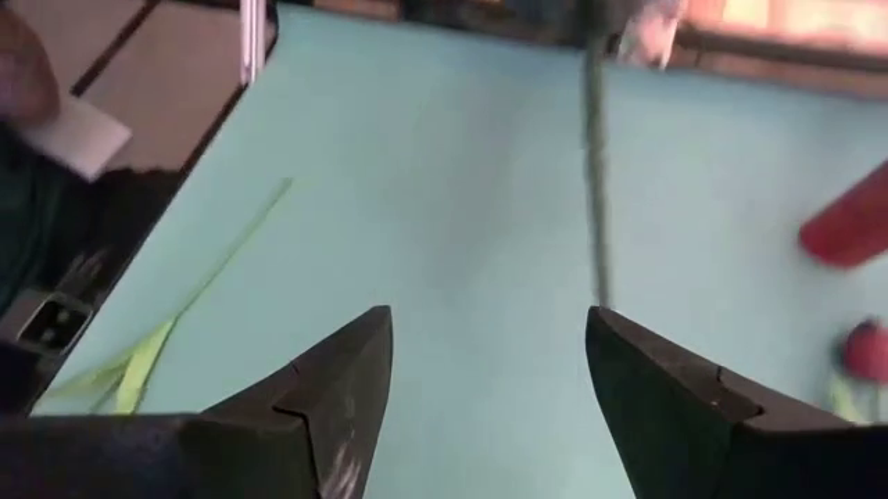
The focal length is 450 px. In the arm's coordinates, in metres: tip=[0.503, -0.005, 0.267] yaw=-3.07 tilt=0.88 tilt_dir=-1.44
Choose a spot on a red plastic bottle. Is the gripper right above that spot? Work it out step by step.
Red plastic bottle: pixel (842, 236)
Spot straight below the gripper: (491, 449)
Gap right in the image ≈ 0.289 m
Gap up in the image ≈ 0.151 m
Image right, in the arm's axes = (cos(yaw), sin(yaw)) = (cos(-3.07), sin(-3.07)) = (-0.997, -0.072)
Image up, in the arm's axes = (-sin(yaw), cos(yaw)) = (0.072, -0.997)
Move = gap right * image right + gap up * image up = 0.289 * (-0.997, -0.072) + 0.151 * (0.072, -0.997) = (-0.277, -0.171) m
New position = tip + move = (0.503, -0.005) + (-0.277, -0.171) = (0.226, -0.176) m
Length of the move = sqrt((-0.277)^2 + (-0.171)^2) = 0.326 m
Lined up (within 0.02 m)? 0.326 >= 0.02, so no
